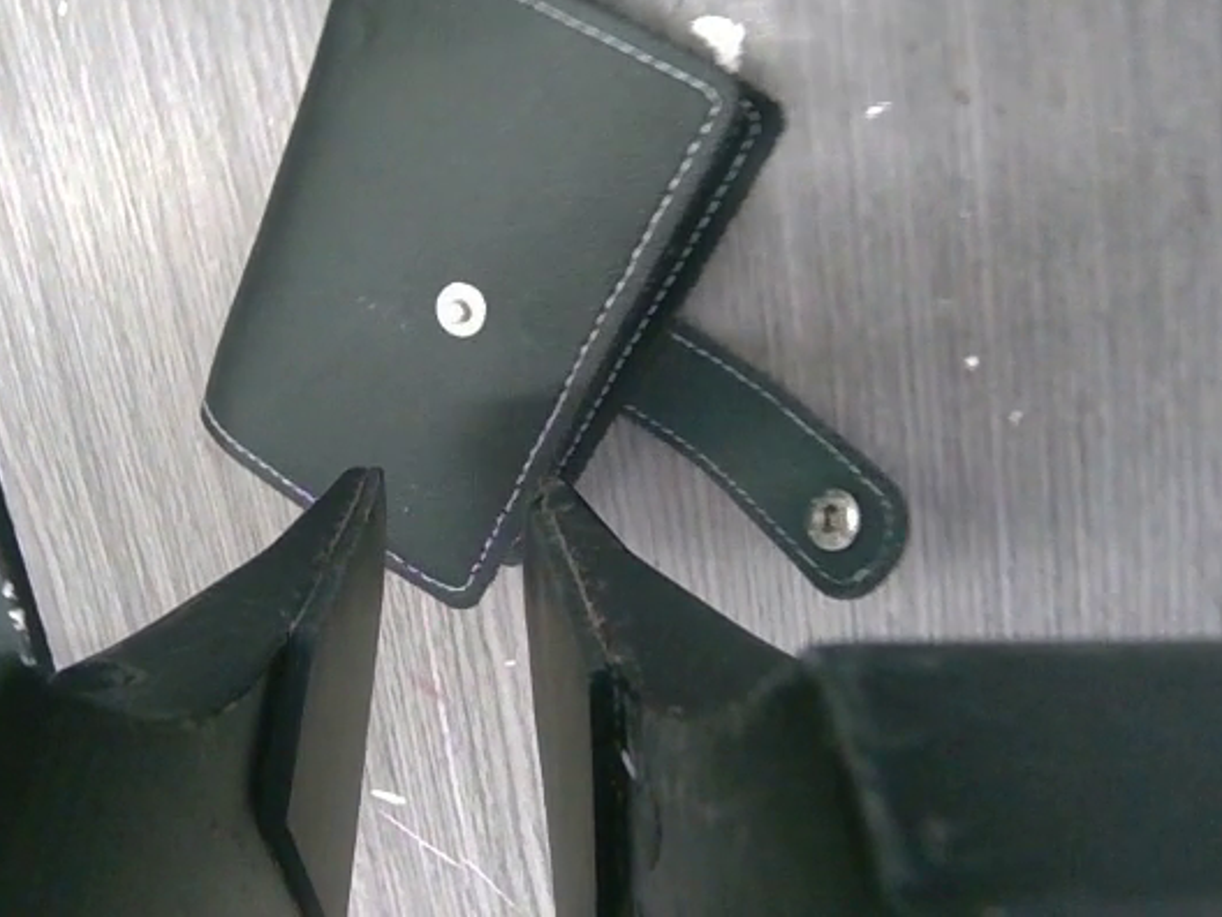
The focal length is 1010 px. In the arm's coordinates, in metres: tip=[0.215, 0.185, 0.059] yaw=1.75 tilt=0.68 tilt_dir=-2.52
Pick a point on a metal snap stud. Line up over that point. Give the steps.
Metal snap stud: at (461, 302)
Where the gripper would land: (495, 442)
Error right in the picture ≈ -0.006 m
Error up in the picture ≈ 0.024 m
Picture right, in the arm's axes = (cos(yaw), sin(yaw)) = (cos(1.75), sin(1.75)) = (-0.178, 0.984)
Picture up, in the arm's axes = (-sin(yaw), cos(yaw)) = (-0.984, -0.178)
Move = error right × picture right + error up × picture up = -0.006 × (-0.178, 0.984) + 0.024 × (-0.984, -0.178) = (-0.023, -0.010) m
Target = tip + move = (0.215, 0.185) + (-0.023, -0.010) = (0.192, 0.175) m
Length of the move = √((-0.023)² + (-0.010)²) = 0.025 m
Lined up already (within 0.02 m)? 0.025 ≥ 0.02, so no
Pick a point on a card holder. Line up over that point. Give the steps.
Card holder: at (524, 153)
Where the gripper would land: (495, 442)
Error right in the picture ≈ 0.005 m
Error up in the picture ≈ 0.048 m
Picture right, in the arm's axes = (cos(yaw), sin(yaw)) = (cos(1.75), sin(1.75)) = (-0.178, 0.984)
Picture up, in the arm's axes = (-sin(yaw), cos(yaw)) = (-0.984, -0.178)
Move = error right × picture right + error up × picture up = 0.005 × (-0.178, 0.984) + 0.048 × (-0.984, -0.178) = (-0.048, -0.004) m
Target = tip + move = (0.215, 0.185) + (-0.048, -0.004) = (0.167, 0.181) m
Length of the move = √((-0.048)² + (-0.004)²) = 0.048 m
Lined up already (within 0.02 m)? 0.048 ≥ 0.02, so no
